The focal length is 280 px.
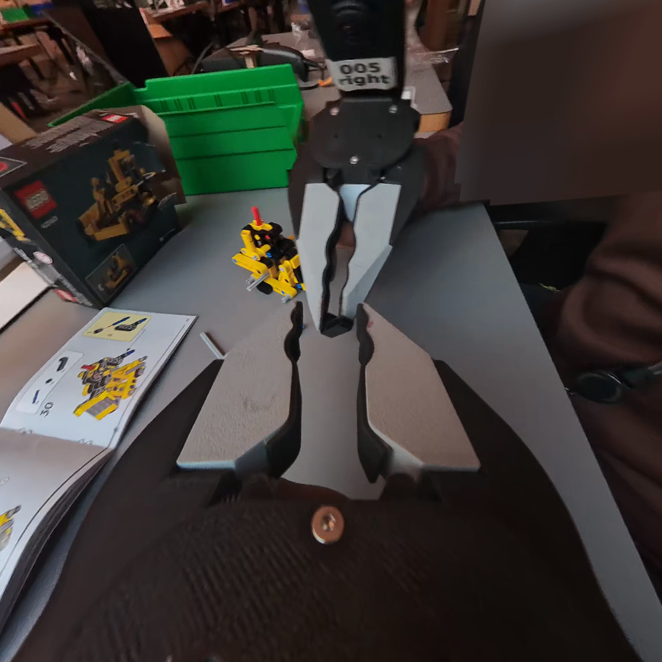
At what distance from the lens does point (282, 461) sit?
0.074 meters

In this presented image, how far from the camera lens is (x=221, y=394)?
8.0 centimetres

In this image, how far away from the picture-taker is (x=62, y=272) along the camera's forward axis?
236 mm

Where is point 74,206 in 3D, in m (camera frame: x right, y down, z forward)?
(-0.209, -0.102, 0.227)

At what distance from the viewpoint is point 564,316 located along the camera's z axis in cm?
29.0

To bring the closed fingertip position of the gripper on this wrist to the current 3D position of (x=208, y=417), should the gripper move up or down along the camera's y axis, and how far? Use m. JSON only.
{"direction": "down", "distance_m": 0.038}

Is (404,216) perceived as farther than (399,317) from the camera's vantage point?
No

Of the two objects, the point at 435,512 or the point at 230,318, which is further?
the point at 230,318

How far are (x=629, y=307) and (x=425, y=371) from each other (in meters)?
0.262

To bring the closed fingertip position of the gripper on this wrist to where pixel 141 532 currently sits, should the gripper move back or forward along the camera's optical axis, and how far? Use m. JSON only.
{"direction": "back", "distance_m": 0.100}

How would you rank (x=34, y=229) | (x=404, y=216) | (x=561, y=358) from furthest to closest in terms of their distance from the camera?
(x=561, y=358)
(x=34, y=229)
(x=404, y=216)

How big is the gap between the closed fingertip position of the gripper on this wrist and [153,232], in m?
0.277

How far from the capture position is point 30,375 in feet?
0.768

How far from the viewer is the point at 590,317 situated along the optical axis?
0.872 ft

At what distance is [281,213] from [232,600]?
378 mm

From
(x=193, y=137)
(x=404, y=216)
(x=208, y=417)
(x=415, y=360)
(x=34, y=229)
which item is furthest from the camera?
(x=193, y=137)

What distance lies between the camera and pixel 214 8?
2.836 metres

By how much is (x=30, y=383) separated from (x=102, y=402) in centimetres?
7.0

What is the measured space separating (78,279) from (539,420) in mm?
376

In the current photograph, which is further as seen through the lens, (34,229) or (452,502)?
(34,229)

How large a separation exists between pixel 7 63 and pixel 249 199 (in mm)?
2004

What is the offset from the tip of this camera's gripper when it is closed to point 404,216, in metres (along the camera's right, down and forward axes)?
(0.047, -0.057, 0.023)

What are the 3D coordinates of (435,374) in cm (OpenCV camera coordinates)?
(3.3, 1.4, 8.8)

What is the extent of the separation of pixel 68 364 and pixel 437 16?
3.978 meters

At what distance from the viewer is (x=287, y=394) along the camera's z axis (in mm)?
80

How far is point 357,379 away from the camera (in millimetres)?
208

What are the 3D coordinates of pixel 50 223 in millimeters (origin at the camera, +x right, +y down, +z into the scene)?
(-214, -82, 213)
